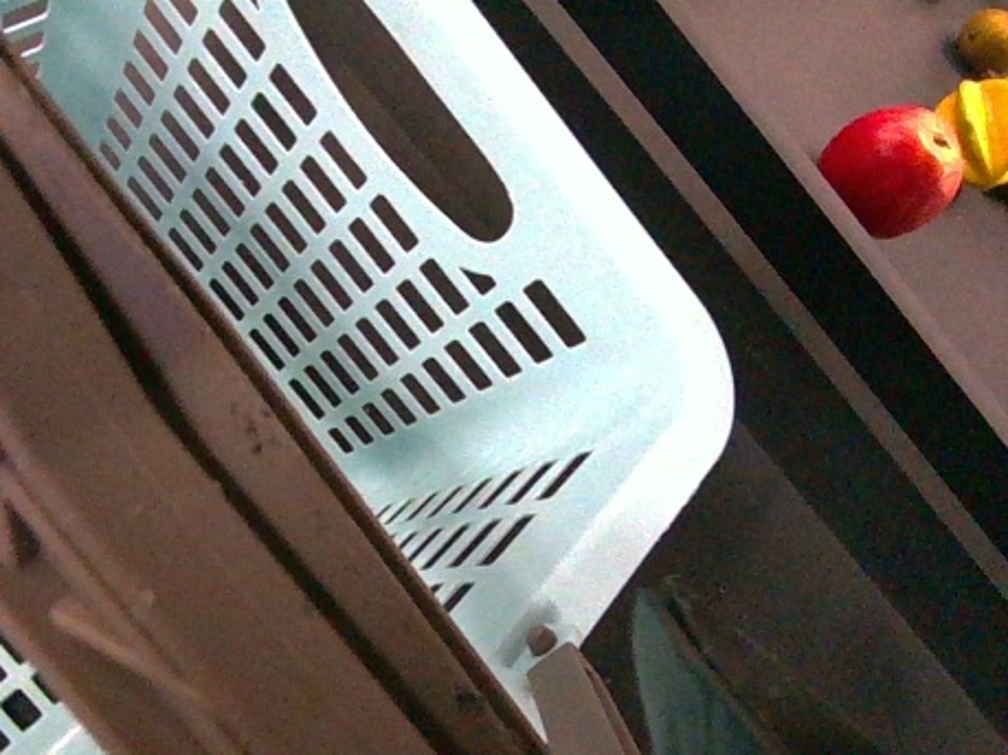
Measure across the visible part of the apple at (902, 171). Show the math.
True size: about 9.4 cm
Endpoints: (860, 117), (937, 216)
Apparent size = sqrt((937 - 860)^2 + (216 - 117)^2) = 125 px
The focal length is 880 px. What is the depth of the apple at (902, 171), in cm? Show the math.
Depth = focal length * true size / apparent size = 880 * 9.4 / 125 = 66.2 cm
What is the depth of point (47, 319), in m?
0.07
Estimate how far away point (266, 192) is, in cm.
32.1
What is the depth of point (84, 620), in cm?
6.4
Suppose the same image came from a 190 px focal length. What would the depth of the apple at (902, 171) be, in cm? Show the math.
Depth = focal length * true size / apparent size = 190 * 9.4 / 125 = 14.3 cm
